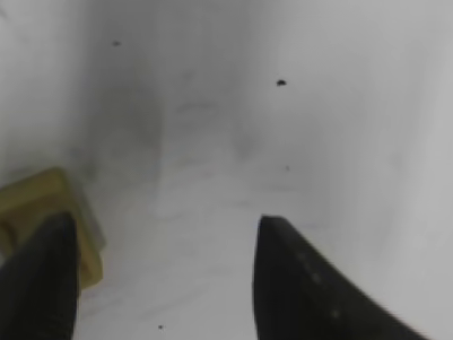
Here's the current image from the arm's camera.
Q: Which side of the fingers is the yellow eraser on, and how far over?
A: 3.9 centimeters to the left
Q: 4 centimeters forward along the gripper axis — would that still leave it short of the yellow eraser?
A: nope
